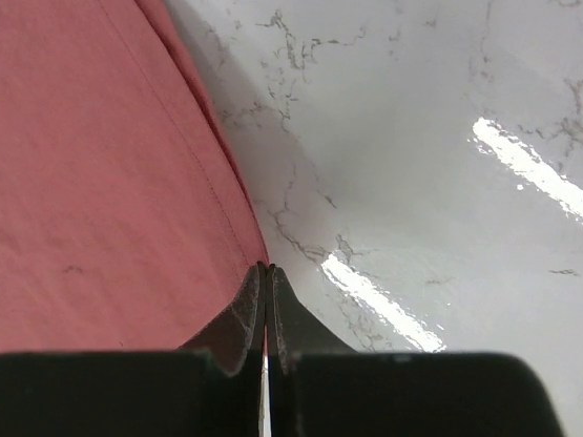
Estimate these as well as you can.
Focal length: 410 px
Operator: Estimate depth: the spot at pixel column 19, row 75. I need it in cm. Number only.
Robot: 20.6
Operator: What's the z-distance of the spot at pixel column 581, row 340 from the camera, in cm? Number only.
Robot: 16.4
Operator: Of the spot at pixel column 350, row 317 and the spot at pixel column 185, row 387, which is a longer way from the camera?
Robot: spot at pixel column 350, row 317
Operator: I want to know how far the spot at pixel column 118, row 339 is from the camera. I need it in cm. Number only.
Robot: 24.1
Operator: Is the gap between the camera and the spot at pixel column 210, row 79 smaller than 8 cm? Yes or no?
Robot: no
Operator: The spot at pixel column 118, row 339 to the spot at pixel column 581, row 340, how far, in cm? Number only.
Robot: 23.2
